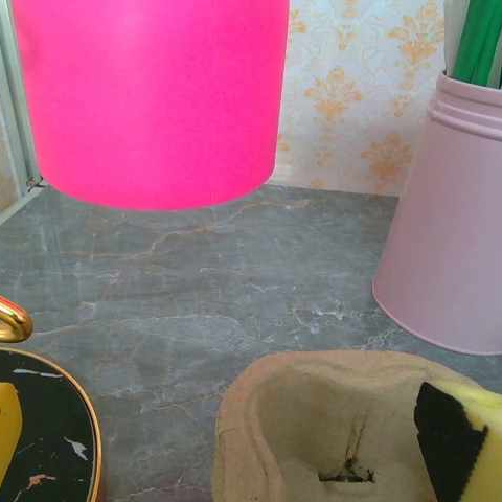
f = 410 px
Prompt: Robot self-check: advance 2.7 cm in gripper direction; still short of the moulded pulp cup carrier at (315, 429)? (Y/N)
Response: Y

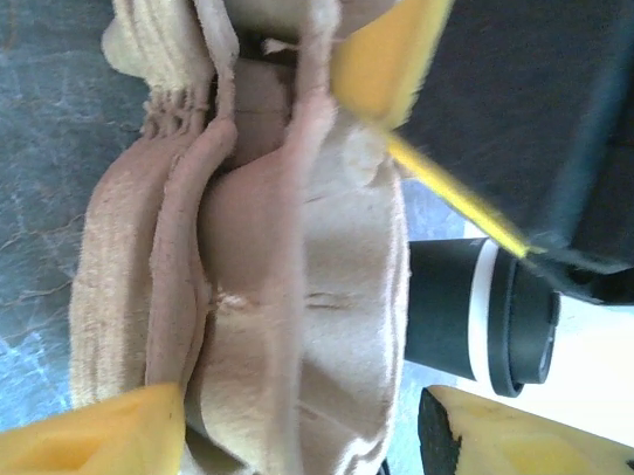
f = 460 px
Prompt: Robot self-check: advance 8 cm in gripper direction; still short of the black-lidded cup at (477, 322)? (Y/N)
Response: Y

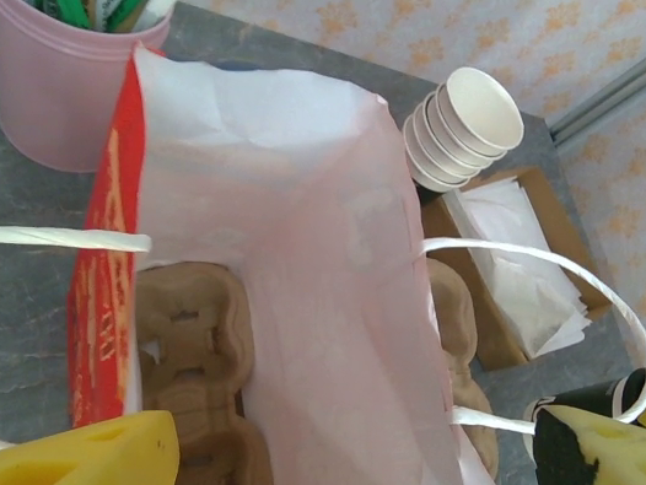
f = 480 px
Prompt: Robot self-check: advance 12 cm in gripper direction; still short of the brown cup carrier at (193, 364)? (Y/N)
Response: Y

